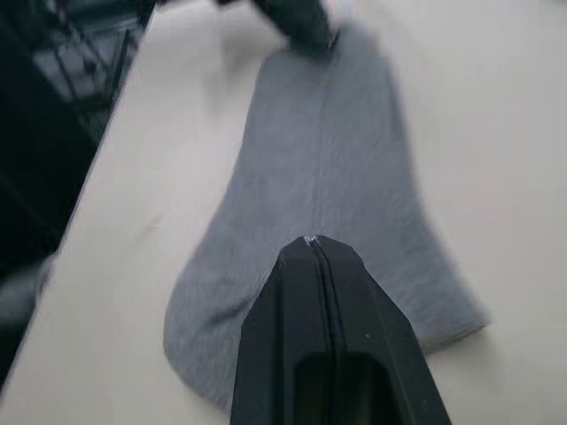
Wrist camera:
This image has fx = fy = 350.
is point (423,280) nearer to camera compared to point (307,69)
(yes/no)
Yes

Which of point (255,82) and point (292,189) is at the greater distance from the camera?
Point (255,82) is the more distant one.

Identify the one closer to the camera: point (317,281) or point (27,357).
Closer: point (317,281)

Point (346,127) — depth?
Approximately 0.161 meters.

